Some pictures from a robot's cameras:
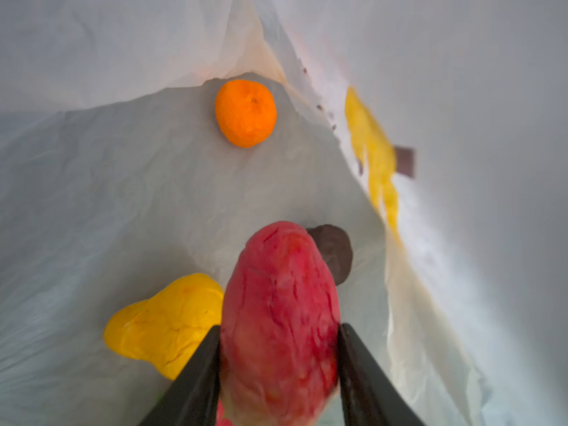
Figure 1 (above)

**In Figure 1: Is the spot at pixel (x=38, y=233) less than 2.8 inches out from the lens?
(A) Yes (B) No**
B

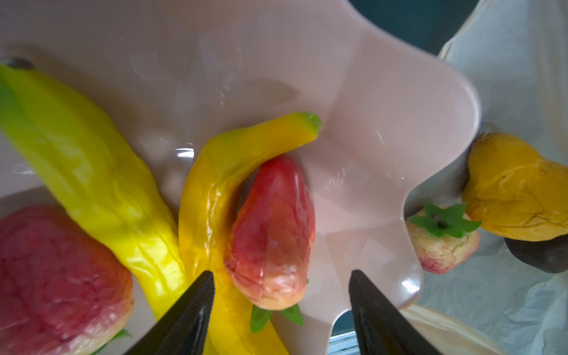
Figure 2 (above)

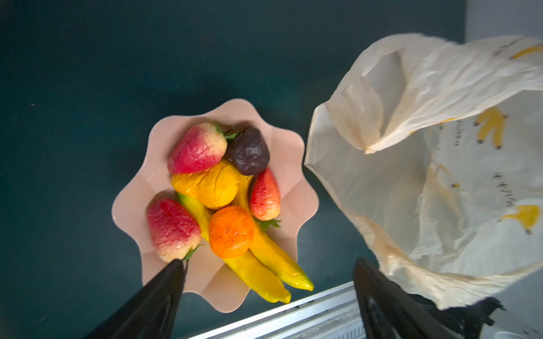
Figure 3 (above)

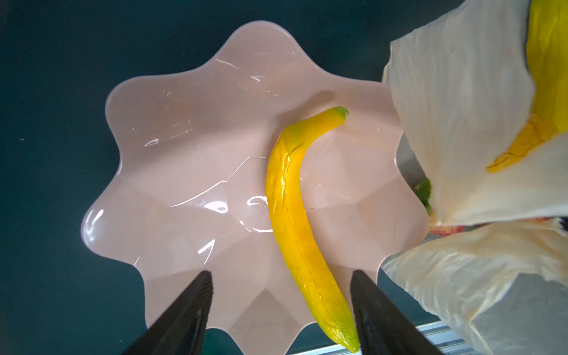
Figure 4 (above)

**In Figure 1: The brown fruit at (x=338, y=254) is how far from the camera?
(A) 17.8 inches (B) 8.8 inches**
B

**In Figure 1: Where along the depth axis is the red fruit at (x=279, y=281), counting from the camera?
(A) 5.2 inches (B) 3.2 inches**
B

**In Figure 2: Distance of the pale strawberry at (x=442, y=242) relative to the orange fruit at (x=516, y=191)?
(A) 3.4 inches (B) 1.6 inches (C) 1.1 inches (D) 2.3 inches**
D

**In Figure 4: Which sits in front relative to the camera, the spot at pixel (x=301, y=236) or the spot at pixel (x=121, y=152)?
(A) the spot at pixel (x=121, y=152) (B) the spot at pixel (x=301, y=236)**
A

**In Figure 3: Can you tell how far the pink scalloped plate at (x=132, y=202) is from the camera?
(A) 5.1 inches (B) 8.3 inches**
B

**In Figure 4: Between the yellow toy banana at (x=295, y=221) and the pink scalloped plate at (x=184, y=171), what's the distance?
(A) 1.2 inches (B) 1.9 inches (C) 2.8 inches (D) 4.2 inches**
D

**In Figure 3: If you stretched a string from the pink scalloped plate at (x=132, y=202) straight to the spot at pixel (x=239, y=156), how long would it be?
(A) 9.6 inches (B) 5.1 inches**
B

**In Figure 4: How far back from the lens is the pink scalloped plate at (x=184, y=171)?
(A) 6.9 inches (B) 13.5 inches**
A

